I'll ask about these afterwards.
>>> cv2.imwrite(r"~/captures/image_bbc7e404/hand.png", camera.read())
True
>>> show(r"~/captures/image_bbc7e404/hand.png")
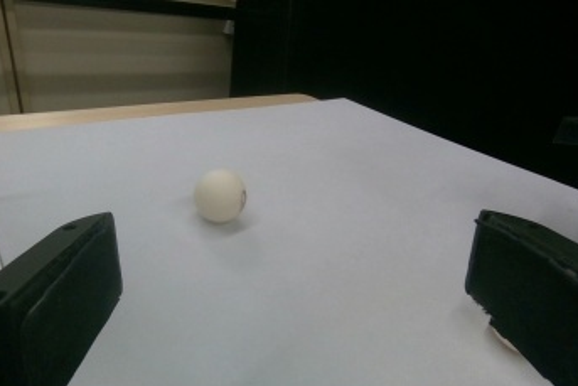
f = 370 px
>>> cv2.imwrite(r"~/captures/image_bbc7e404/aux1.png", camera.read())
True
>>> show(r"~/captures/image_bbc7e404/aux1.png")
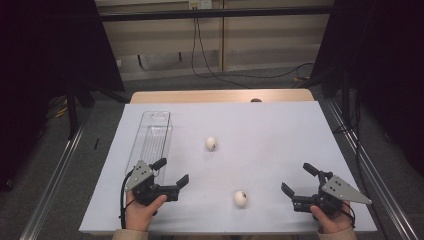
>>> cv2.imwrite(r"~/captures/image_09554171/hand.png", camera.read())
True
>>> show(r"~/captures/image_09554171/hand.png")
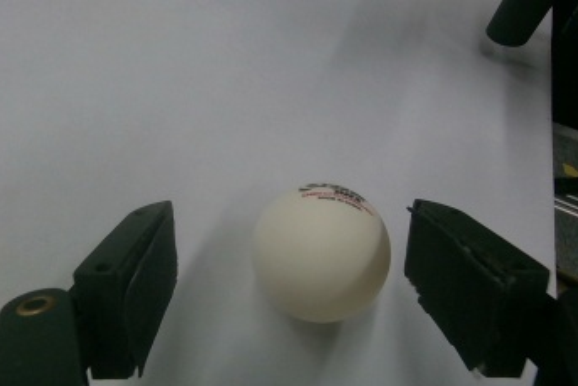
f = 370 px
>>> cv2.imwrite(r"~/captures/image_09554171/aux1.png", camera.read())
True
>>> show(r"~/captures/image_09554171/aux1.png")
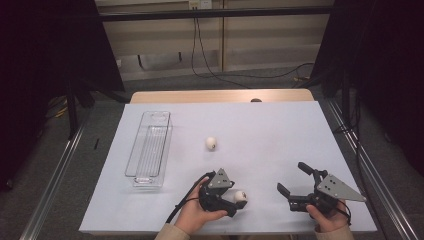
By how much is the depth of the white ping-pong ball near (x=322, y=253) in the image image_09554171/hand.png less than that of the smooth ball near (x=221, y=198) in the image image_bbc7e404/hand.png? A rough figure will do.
164 mm
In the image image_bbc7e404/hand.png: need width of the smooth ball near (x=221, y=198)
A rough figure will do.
38 mm
